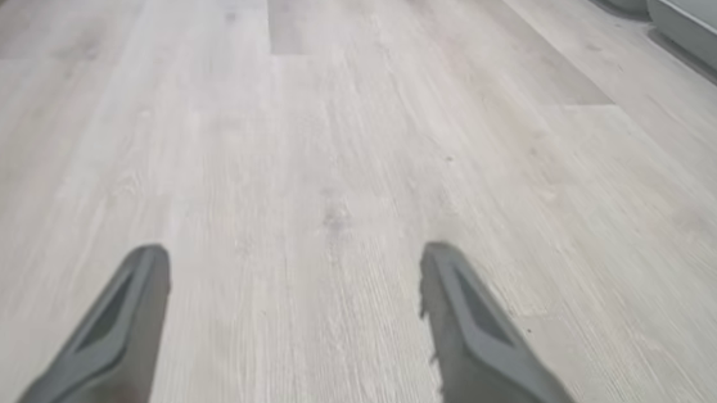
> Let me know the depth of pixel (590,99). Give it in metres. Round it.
1.44 m
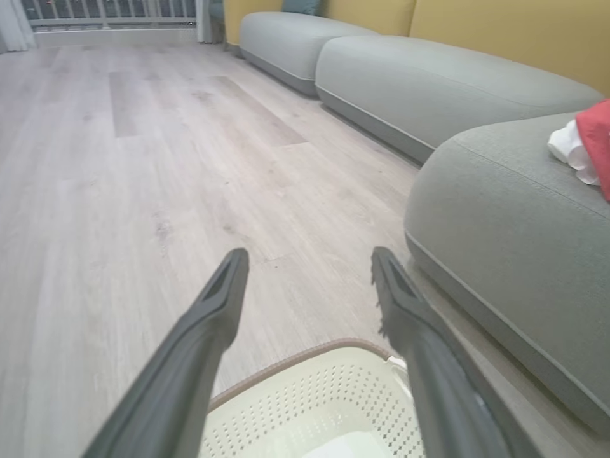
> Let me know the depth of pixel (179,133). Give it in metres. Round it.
1.39 m
